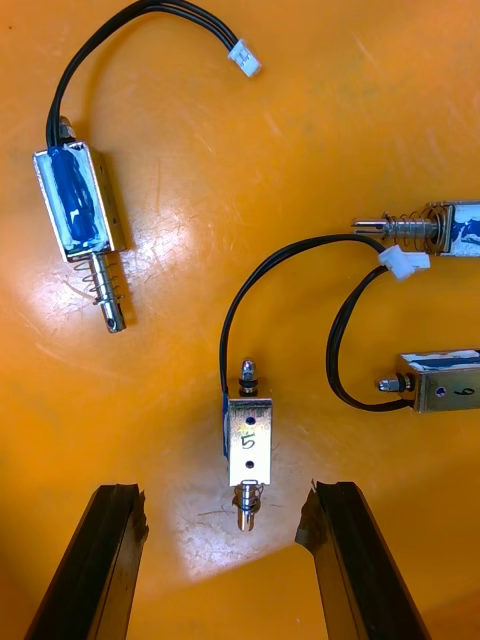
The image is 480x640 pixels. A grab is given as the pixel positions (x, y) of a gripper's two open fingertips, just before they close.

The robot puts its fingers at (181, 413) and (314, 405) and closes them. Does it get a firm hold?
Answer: Yes

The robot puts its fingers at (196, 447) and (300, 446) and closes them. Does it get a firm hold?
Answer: Yes

